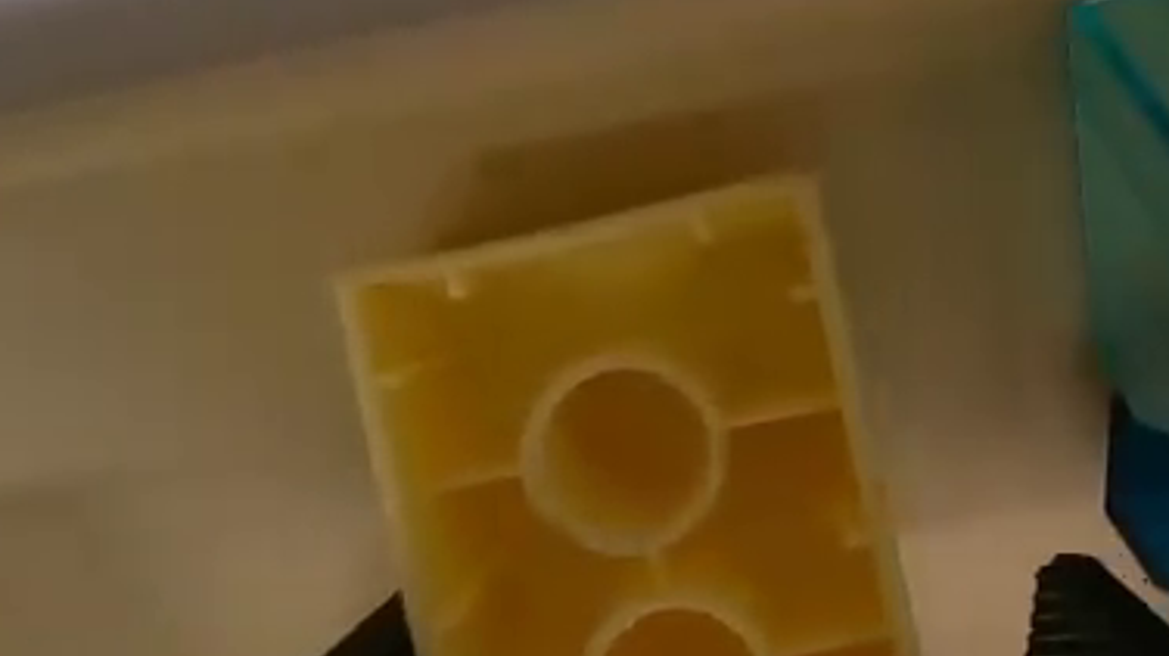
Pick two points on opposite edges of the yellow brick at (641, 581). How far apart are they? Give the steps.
True size ≈ 3.1 cm
Endpoints: (419, 632), (883, 527)
Apparent size = √((883 − 419)² + (632 − 527)²) = 476 px
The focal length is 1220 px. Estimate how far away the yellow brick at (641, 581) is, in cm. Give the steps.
Depth = focal length × true size / apparent size = 1220 × 3.1 / 476 = 7.9 cm
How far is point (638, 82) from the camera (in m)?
0.083
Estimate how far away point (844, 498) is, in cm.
8.1
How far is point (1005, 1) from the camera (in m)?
0.083
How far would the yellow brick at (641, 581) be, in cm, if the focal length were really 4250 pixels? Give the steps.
Depth = focal length × true size / apparent size = 4250 × 3.1 / 476 = 27.7 cm
